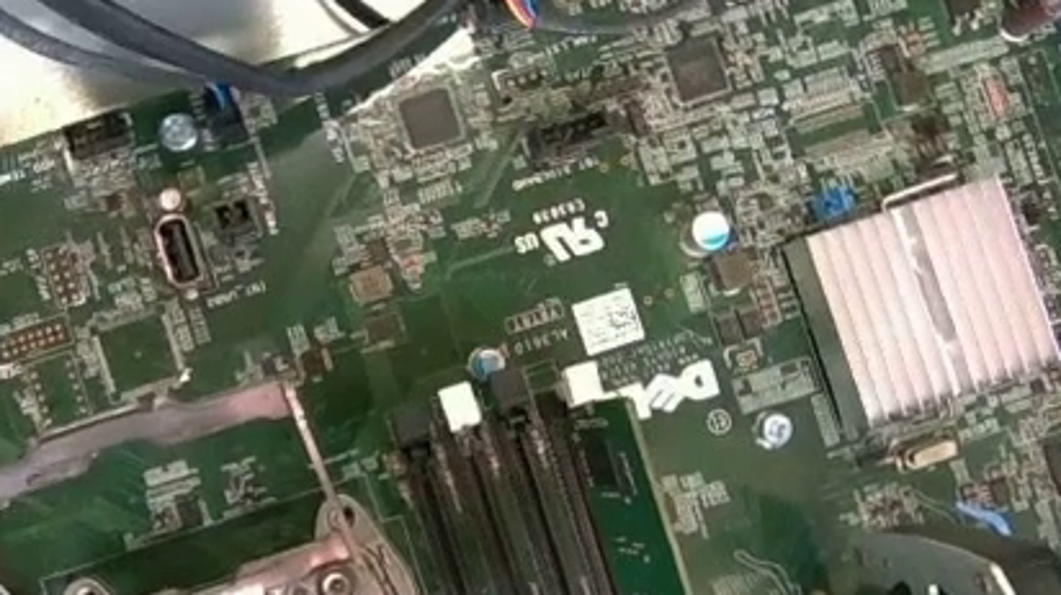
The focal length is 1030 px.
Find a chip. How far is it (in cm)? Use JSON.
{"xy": [694, 63], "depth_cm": 21.9}
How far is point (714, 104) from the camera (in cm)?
21.9
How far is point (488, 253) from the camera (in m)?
0.217
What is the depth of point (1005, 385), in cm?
21.9
